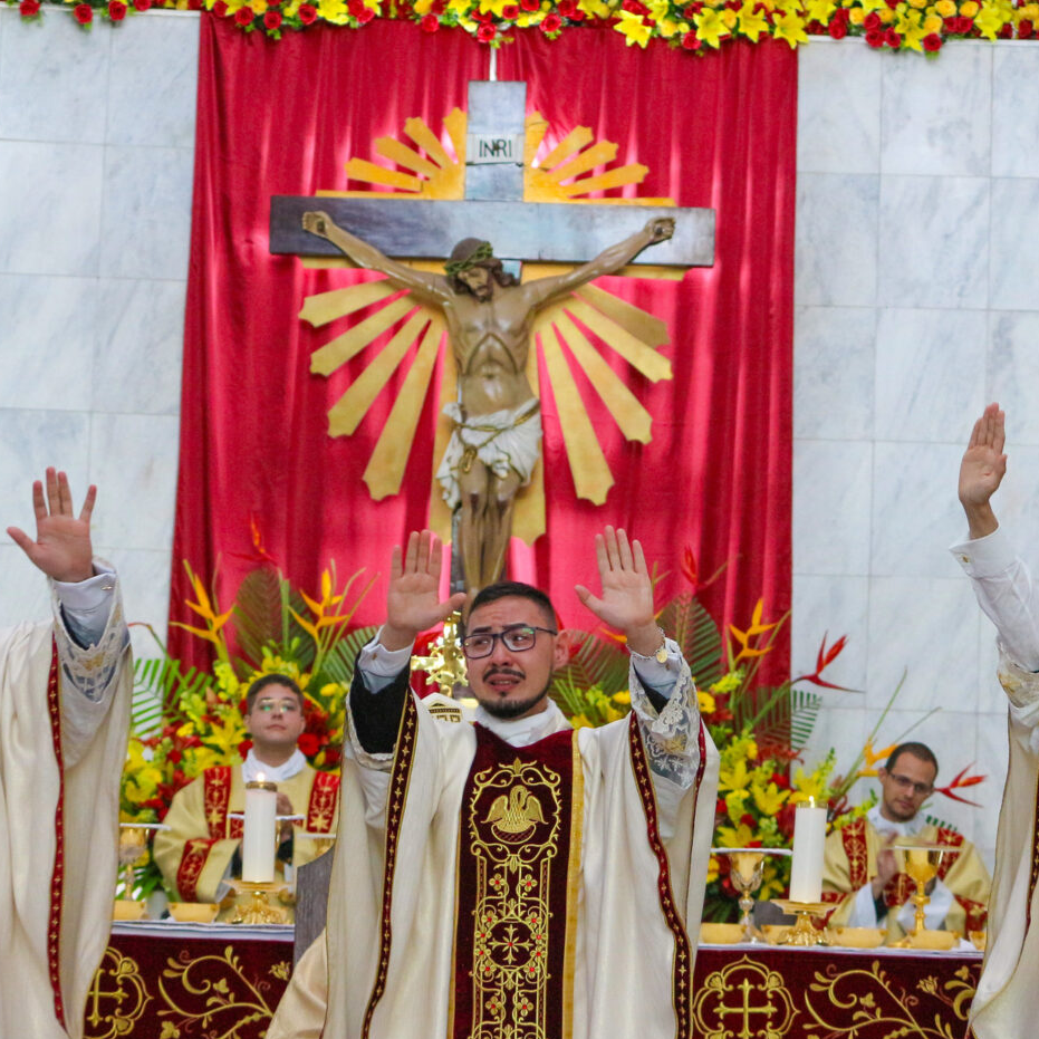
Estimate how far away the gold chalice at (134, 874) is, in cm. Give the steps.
Opposite edges: (142, 823), (140, 919)
Actual span ≈ 32.1 cm
Apparent span = √((142 − 140)² + (919 − 823)²) = 96 px
Focal length ≈ 1820 px
Depth = focal length × actual span / apparent span = 1820 × 32.1 / 96 = 608.6 cm
